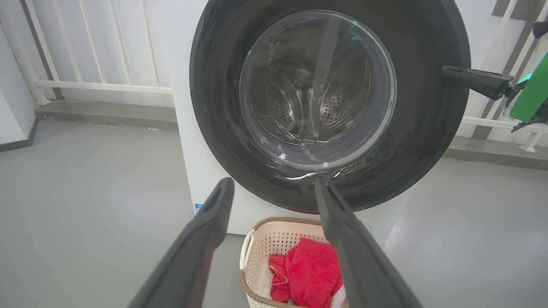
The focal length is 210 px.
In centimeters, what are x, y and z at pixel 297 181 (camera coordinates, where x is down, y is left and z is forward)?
(7.6, -5.6, 49.2)

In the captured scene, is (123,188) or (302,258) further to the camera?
(123,188)

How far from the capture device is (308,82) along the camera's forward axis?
1.458 ft

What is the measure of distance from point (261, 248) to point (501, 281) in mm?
700

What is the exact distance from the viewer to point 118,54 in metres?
1.209

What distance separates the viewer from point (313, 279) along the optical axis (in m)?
0.438

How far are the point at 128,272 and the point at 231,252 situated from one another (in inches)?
10.88

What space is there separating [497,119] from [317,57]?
63.18 inches

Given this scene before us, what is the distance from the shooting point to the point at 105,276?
52.7 centimetres

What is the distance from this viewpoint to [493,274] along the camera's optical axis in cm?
57.3

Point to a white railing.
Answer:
(85, 85)

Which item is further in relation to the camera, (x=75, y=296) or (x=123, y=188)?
(x=123, y=188)

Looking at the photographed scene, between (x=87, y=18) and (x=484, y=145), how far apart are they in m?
2.531

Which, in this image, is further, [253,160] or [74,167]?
[74,167]

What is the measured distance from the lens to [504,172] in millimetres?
1126

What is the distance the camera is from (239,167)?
48.8 cm

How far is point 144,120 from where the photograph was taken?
135.0cm

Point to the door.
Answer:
(428,128)

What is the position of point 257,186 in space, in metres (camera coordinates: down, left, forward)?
(0.089, 0.039, 0.493)
